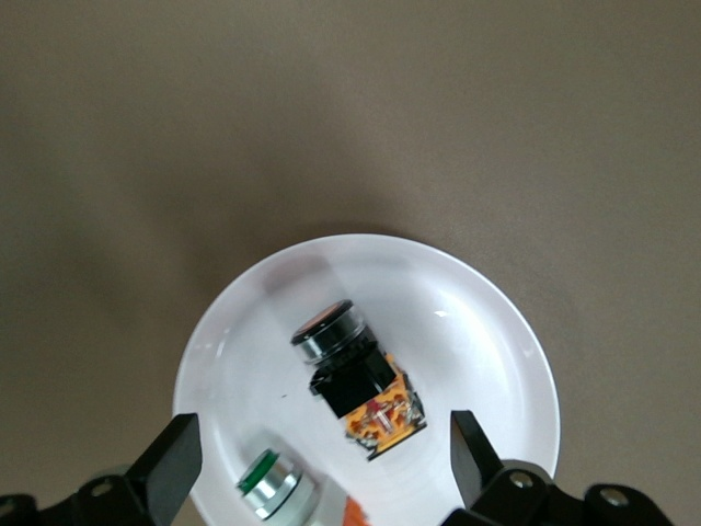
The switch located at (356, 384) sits 2.8 cm from the gripper's fingertips.
